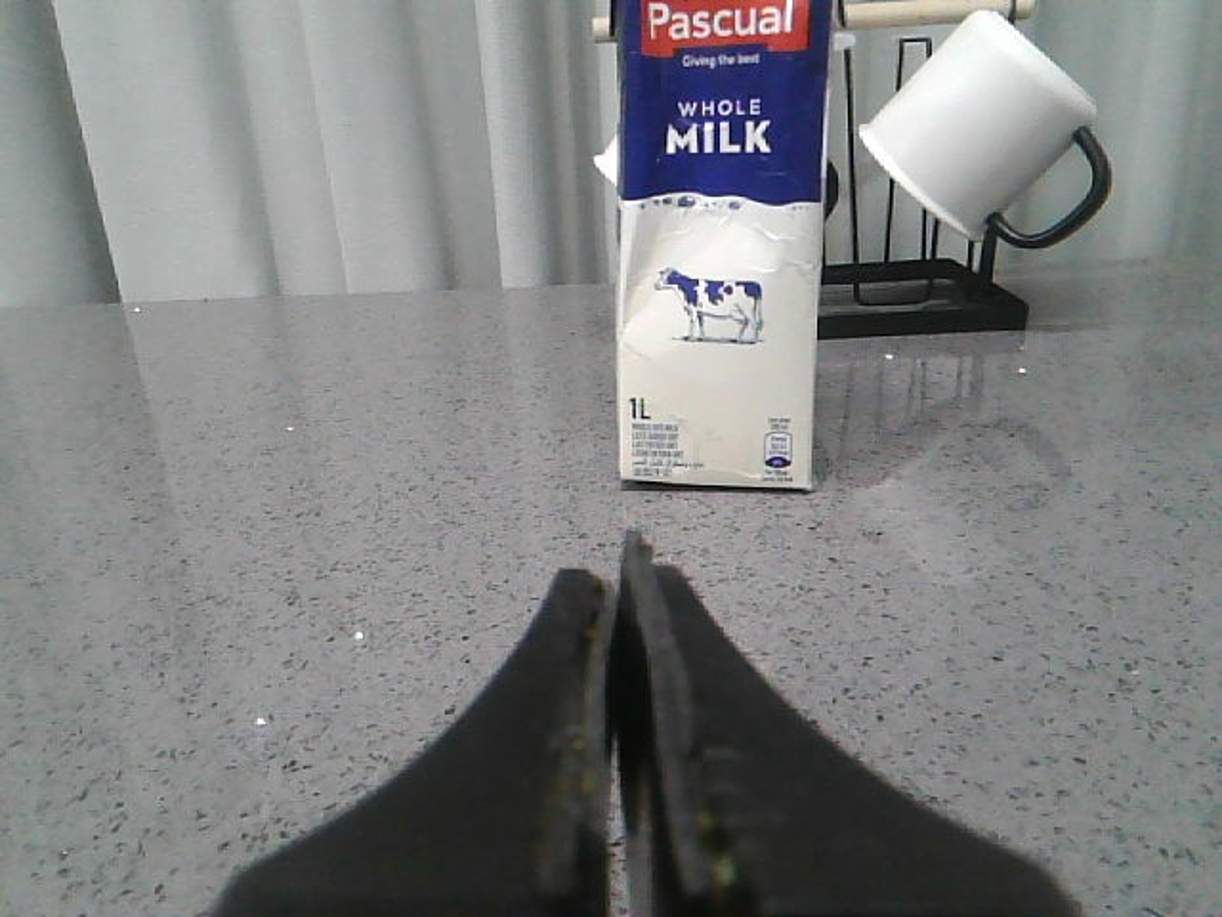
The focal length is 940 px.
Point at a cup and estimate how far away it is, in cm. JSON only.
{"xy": [990, 113], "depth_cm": 47.6}
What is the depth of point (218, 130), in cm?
66.9
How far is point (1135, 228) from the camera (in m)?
0.69
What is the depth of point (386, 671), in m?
0.27
